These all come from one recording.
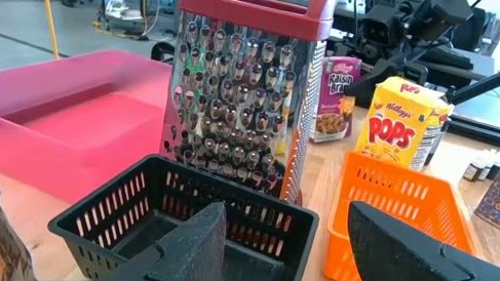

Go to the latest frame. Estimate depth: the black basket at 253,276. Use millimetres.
263 mm.

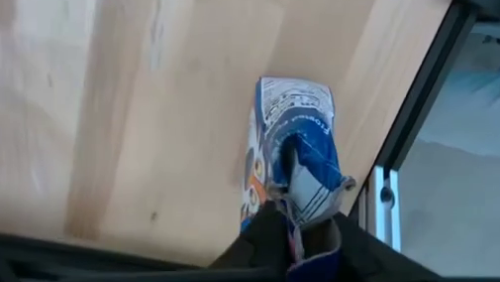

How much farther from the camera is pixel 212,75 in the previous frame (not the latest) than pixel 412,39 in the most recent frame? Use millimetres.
74 mm.

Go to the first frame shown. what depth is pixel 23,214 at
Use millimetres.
281 mm.

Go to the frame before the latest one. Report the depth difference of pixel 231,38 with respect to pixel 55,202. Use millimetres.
-56 mm.

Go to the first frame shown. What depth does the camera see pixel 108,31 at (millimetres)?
3969 mm.

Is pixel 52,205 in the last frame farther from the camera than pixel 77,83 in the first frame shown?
No.

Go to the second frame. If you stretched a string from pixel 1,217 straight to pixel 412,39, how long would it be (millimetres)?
277 mm.

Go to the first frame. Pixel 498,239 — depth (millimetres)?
381 mm.

